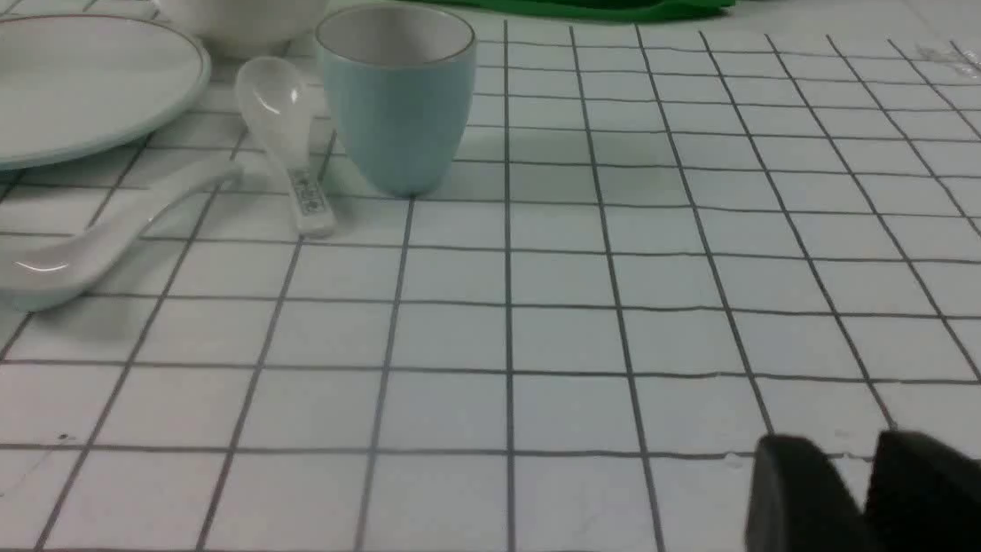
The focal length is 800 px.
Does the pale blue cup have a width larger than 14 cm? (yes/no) No
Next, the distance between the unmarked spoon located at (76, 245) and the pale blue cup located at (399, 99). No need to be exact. 16 cm
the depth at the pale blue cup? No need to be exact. 37 cm
